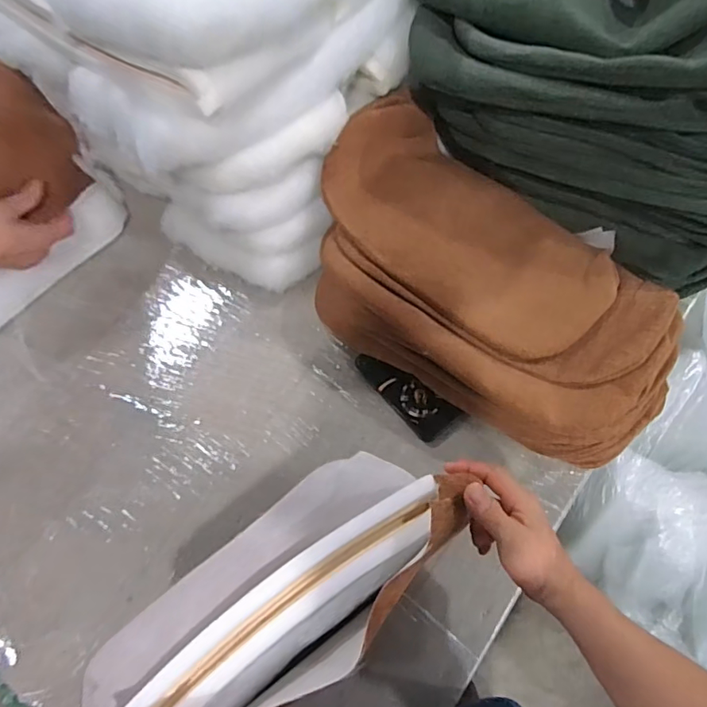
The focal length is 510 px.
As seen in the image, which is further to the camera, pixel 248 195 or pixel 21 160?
pixel 21 160

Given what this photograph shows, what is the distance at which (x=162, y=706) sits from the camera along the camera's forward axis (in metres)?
0.41

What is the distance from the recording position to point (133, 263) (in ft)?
2.99

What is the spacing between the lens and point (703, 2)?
592mm

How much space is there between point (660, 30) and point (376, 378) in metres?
0.52

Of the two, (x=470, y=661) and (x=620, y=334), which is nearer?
(x=470, y=661)

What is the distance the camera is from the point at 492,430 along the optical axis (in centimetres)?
67.5

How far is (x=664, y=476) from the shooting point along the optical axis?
0.88 m

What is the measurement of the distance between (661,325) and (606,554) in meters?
0.53

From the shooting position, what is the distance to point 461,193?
0.79 meters

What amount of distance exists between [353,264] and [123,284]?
1.319 feet

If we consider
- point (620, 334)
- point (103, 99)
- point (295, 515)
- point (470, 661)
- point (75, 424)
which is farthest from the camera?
point (75, 424)

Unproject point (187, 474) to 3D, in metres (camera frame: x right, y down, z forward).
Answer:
(-0.221, 0.175, 0.723)

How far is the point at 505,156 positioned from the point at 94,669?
0.74m

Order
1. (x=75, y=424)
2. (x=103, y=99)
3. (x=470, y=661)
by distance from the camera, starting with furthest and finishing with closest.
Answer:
(x=75, y=424) > (x=103, y=99) > (x=470, y=661)

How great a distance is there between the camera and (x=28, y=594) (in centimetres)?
67.9

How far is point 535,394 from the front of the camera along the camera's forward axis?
1.957ft

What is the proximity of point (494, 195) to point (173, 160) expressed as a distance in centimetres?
42.8

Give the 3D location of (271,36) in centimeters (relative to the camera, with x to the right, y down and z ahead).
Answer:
(-7.0, -29.5, 58.2)

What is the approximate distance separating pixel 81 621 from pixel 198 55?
65.3cm

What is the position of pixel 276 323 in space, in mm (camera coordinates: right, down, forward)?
(-109, -33, 824)

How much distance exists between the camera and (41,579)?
687 mm

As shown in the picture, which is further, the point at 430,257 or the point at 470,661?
the point at 430,257
